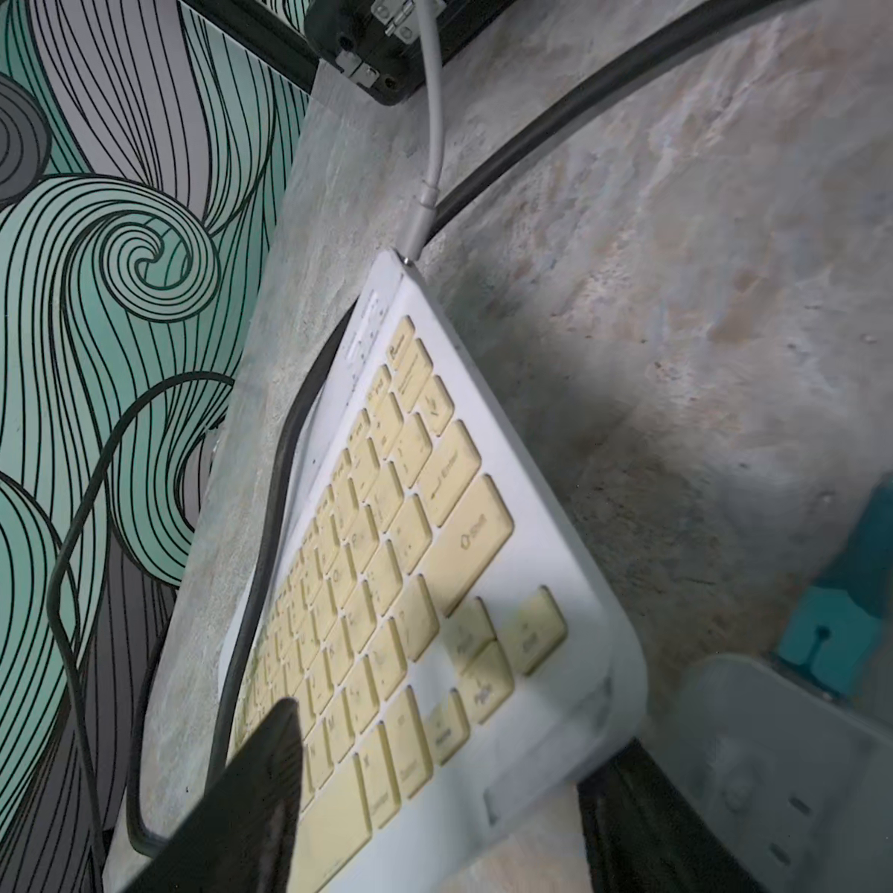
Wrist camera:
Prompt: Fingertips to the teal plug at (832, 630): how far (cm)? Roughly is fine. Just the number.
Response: 7

